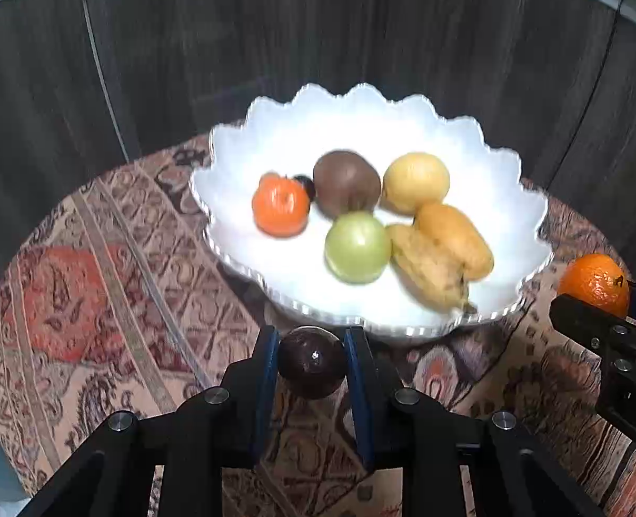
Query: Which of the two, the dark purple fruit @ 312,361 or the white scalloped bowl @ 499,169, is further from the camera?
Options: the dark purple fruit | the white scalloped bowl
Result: the white scalloped bowl
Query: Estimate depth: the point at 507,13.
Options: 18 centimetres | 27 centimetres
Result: 27 centimetres
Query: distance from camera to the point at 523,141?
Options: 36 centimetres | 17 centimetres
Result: 36 centimetres
